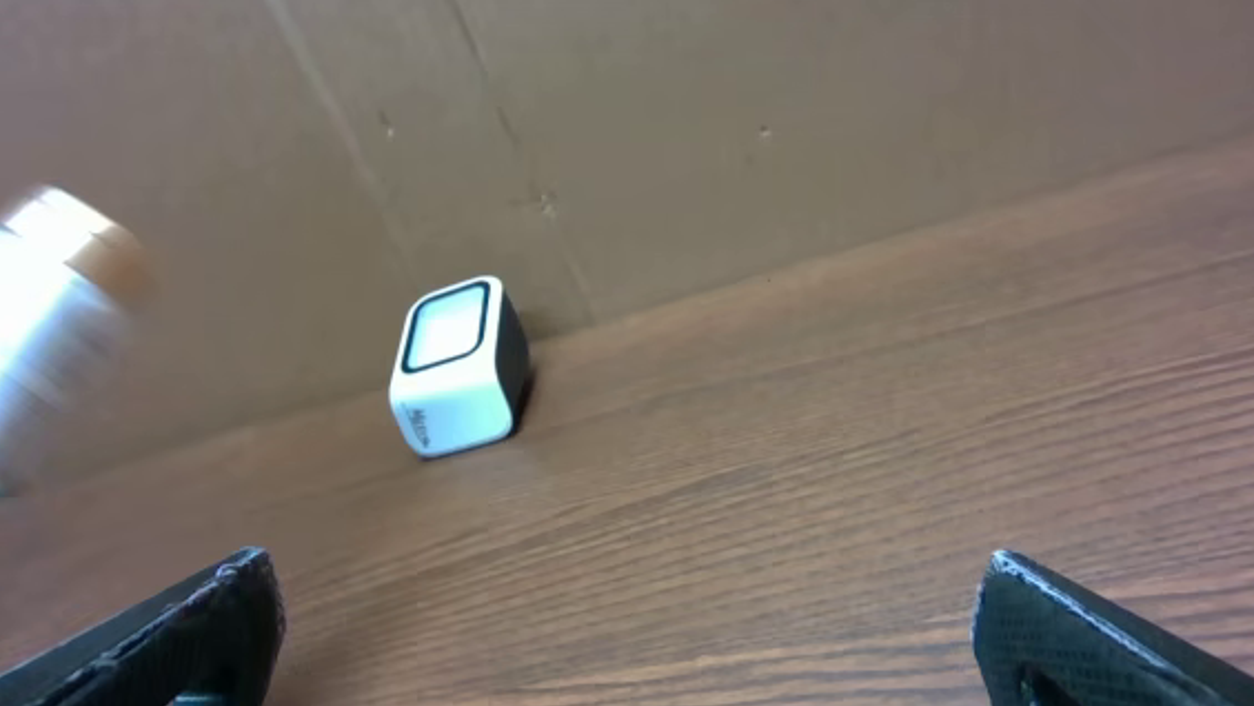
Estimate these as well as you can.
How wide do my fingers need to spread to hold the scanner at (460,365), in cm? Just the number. 11.2
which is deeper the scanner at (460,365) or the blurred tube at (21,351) scanner
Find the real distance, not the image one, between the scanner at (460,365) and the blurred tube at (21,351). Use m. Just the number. 0.281
